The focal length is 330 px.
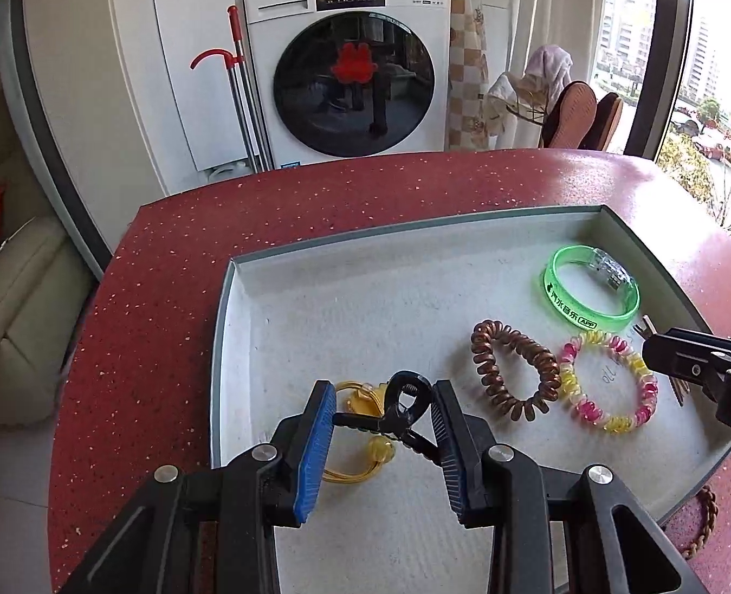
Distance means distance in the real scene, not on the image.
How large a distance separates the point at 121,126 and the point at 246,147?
1.138ft

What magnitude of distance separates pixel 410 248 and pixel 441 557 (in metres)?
0.182

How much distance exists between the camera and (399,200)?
292 mm

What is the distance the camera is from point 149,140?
0.614 metres

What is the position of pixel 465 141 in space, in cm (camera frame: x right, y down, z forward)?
(37.5, -60.1, 114.4)

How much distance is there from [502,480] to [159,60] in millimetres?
1118

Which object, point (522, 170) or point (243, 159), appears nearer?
point (522, 170)

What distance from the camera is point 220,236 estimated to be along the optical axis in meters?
0.279

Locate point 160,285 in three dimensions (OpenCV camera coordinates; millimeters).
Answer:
(-174, -10, 245)

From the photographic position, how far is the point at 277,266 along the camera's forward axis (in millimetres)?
207

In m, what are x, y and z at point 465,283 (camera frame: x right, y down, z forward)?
(0.066, -0.009, 0.213)

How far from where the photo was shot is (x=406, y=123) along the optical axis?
3.286 ft

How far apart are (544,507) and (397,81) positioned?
3.596 feet

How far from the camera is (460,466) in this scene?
7.1 centimetres

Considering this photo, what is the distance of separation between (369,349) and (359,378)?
0.018m

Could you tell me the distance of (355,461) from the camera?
5.69 inches

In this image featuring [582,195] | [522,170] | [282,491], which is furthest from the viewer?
[522,170]

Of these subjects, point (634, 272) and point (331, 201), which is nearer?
point (634, 272)

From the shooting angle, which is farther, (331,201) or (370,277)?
(331,201)

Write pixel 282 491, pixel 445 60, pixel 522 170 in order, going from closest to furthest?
pixel 282 491, pixel 522 170, pixel 445 60

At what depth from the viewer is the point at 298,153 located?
1.030 metres

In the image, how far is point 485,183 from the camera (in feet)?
1.006

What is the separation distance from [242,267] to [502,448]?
0.179 metres
